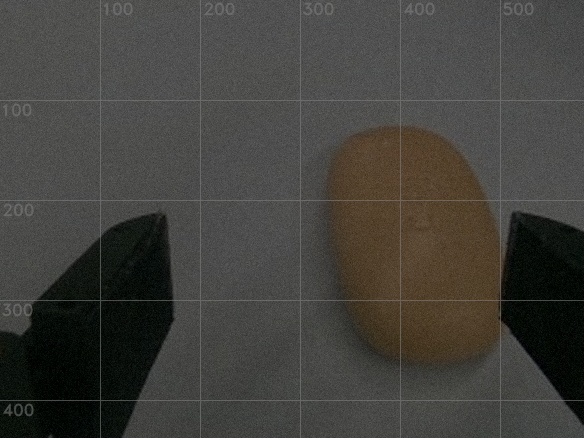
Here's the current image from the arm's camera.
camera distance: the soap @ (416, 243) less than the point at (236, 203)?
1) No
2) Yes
2
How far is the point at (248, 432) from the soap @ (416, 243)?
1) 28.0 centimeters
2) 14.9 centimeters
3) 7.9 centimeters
3
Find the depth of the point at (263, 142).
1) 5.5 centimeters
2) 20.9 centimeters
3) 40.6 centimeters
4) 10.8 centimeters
2
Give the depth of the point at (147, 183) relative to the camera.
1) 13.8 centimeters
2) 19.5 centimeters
2
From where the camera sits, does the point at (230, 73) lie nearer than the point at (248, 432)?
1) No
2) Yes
1
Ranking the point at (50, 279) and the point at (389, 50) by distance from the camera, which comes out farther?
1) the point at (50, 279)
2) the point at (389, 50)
2
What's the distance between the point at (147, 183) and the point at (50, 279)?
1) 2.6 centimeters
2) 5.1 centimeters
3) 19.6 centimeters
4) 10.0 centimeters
2
